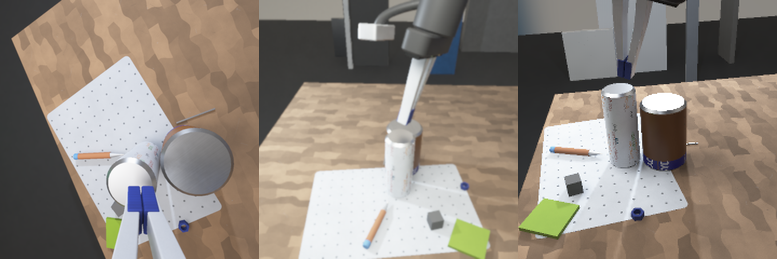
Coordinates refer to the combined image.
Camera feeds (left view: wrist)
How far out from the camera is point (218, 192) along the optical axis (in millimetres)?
261

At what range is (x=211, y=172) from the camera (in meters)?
0.159

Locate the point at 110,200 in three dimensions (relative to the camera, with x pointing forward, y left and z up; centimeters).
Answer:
(30.8, 3.7, -13.9)

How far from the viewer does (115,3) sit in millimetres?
284

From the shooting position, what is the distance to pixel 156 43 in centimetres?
27.1

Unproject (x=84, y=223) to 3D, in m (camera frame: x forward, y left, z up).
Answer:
(1.067, 0.306, -0.634)

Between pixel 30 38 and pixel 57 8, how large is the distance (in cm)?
8.5

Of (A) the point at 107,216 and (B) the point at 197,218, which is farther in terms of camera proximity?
(A) the point at 107,216

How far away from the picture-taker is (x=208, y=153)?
0.159 m

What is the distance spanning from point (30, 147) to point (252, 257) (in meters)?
1.271

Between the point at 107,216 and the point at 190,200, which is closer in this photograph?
the point at 190,200

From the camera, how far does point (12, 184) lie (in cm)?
119.5

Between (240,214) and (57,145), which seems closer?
(240,214)

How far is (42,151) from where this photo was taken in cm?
111.3

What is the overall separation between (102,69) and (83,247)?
1.236 meters

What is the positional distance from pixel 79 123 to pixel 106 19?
0.200 m

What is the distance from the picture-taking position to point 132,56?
0.928 ft
